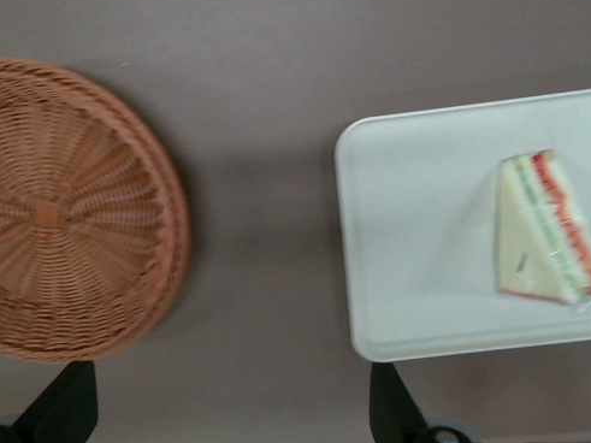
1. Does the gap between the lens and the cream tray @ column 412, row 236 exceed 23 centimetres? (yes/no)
yes
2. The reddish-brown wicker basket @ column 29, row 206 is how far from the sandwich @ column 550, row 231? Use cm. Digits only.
49.2
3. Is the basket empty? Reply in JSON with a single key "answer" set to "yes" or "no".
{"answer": "yes"}
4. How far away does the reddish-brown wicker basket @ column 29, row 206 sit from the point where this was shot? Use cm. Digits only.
45.7
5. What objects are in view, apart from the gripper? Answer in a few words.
wicker basket, white tray, sandwich
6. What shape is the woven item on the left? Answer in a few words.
round
